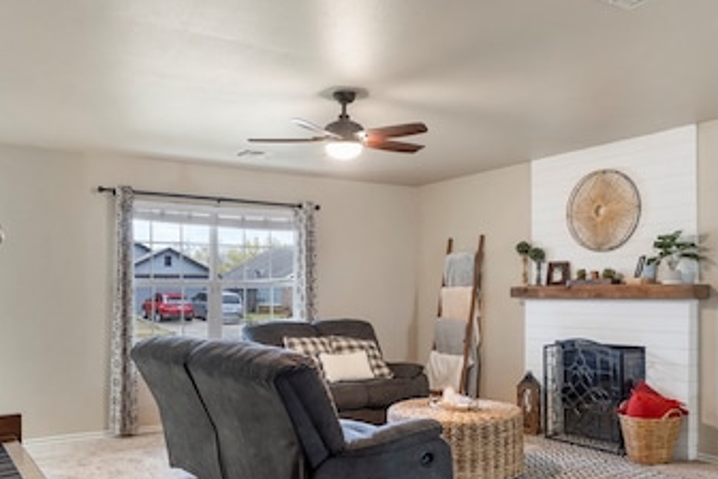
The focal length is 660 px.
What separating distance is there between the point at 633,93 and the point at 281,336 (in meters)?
3.23

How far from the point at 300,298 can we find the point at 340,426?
12.2ft

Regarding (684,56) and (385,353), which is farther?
(385,353)

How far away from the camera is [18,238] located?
5293mm

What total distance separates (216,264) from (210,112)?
2.11 meters

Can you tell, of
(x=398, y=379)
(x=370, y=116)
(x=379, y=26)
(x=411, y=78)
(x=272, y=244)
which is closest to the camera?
(x=379, y=26)

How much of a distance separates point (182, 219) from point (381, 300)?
2329mm

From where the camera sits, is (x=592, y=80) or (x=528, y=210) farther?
(x=528, y=210)

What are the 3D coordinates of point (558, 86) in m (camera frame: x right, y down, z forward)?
(1.18, -0.89, 4.01)

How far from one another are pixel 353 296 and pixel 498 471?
334cm

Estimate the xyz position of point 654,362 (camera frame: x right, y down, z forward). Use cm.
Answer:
(224, 94, 495)

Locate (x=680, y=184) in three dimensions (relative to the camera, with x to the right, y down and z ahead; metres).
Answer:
(2.40, -0.39, 4.99)

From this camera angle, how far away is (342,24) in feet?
10.1

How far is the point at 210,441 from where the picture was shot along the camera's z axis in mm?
3662

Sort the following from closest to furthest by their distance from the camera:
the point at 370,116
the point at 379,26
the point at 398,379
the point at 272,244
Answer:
the point at 379,26
the point at 370,116
the point at 398,379
the point at 272,244

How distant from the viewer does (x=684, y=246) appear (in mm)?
4797

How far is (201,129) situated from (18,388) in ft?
8.36

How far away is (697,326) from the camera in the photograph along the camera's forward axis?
4795mm

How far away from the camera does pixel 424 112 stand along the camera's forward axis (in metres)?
4.52

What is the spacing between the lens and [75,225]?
5.56 meters

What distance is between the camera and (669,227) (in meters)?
5.03

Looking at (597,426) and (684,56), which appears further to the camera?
(597,426)

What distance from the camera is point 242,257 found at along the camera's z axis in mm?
6459
